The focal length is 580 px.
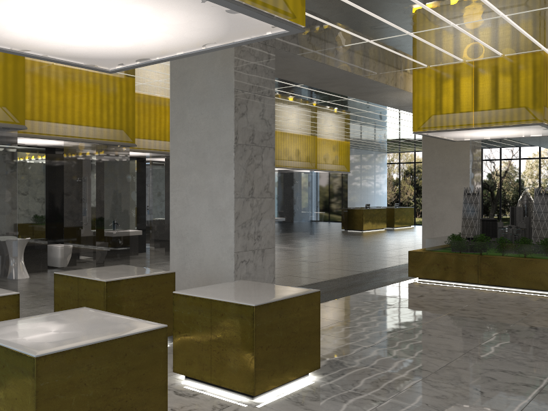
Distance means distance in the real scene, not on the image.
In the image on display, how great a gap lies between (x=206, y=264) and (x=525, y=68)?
973 cm

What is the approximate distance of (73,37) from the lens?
19.8 feet

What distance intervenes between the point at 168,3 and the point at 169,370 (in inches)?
196

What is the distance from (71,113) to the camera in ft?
48.9

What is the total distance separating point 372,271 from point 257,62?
10.0 m

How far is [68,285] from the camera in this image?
8.72m

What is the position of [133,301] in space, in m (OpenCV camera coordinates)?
(-2.14, 1.48, 8.73)

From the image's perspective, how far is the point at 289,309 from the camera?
746 cm

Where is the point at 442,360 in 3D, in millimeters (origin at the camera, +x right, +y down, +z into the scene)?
(2391, 2267, 9284)

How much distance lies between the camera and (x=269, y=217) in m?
11.8

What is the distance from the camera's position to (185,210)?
11415 millimetres

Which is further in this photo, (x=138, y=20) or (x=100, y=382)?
(x=138, y=20)

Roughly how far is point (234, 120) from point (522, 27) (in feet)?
21.8

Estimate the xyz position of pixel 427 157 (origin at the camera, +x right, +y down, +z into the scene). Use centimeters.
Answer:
(549, -180, 2312)

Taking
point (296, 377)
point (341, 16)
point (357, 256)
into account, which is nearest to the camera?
point (296, 377)

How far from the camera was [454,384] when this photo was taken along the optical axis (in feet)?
26.6

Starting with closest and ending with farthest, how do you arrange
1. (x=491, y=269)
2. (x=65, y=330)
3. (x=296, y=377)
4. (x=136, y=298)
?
(x=65, y=330) < (x=296, y=377) < (x=136, y=298) < (x=491, y=269)

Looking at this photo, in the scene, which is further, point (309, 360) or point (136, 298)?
point (136, 298)

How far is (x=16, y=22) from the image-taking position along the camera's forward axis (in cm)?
542

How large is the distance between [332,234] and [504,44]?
23388mm

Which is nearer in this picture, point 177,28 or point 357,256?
point 177,28

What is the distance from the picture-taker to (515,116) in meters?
15.9

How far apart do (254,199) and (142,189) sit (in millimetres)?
13138
